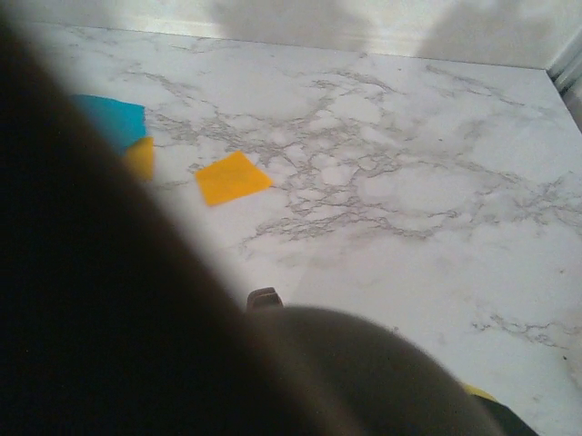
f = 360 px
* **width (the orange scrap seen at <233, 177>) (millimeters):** 57
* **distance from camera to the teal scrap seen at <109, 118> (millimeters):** 346
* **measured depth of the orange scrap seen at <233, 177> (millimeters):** 330
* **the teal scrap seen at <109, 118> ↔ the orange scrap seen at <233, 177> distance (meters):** 0.138
